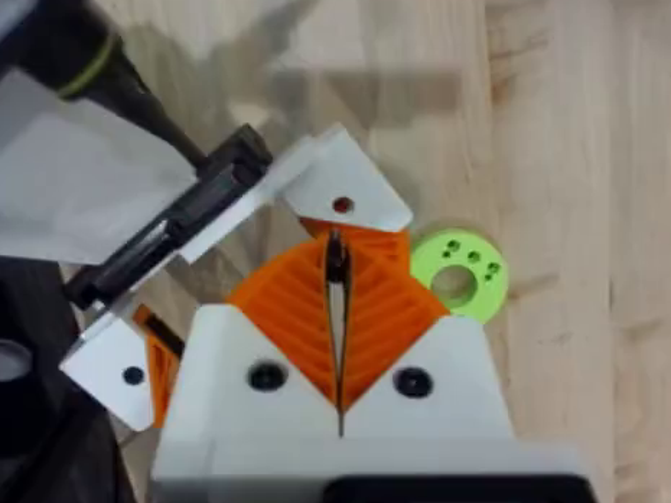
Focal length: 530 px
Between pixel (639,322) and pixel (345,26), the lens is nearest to pixel (345,26).
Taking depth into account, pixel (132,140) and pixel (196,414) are 9.7 centimetres apart.
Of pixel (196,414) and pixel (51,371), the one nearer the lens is pixel (196,414).
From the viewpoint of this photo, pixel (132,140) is 17.6 centimetres away.
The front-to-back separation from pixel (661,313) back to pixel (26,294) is 92.2 centimetres.
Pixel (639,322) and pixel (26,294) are 142.1 centimetres apart.
